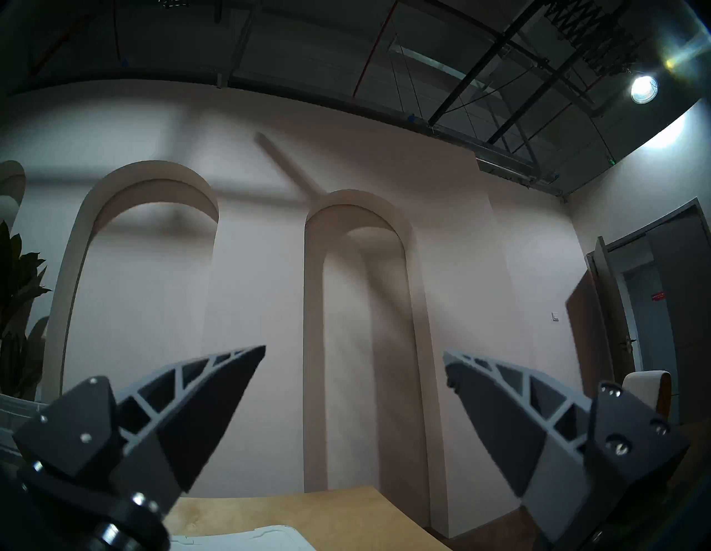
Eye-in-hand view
<question>Relative to the spot at (x=372, y=500), how far back does the spot at (x=377, y=355) sit, in centimeters? Roughly is fine. Leave out the unit.</question>
<answer>126</answer>
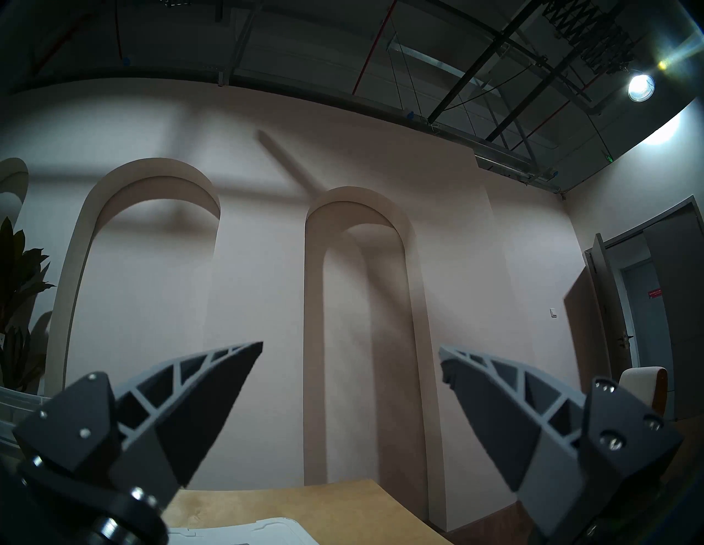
<question>Relative to the spot at (x=177, y=274), how far back does the spot at (x=476, y=153) sit, in centimeters? Roughly is fine. Leave out the unit.</question>
<answer>124</answer>
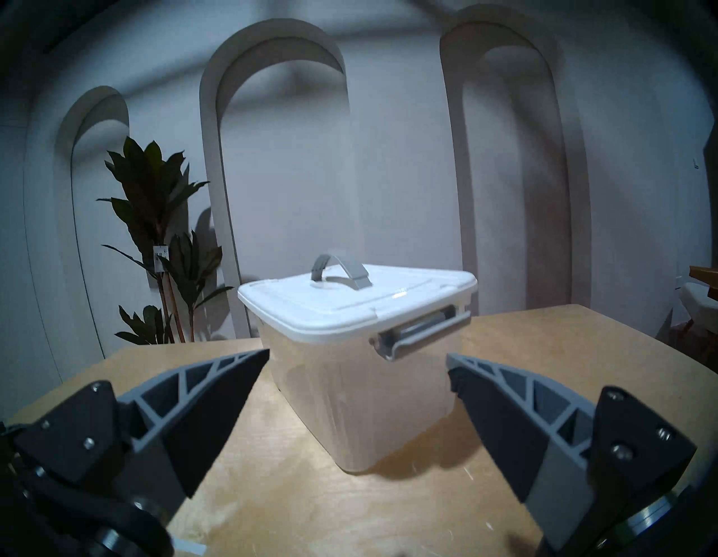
<question>Relative to the spot at (x=589, y=299), how far back does the spot at (x=137, y=298) sit, in centimeters? Roughly is fine. Leave out the unit.</question>
<answer>27</answer>
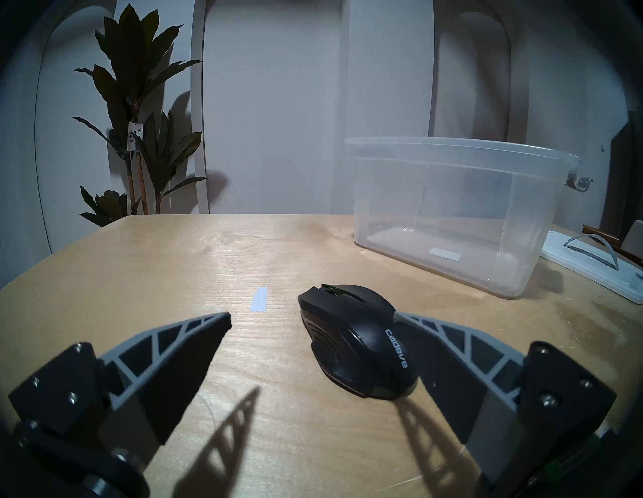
<question>Relative to the spot at (x=359, y=337), how far back does the spot at (x=517, y=320) sit, in centimeters? Roughly is fine. Leave out the unit.</question>
<answer>6</answer>
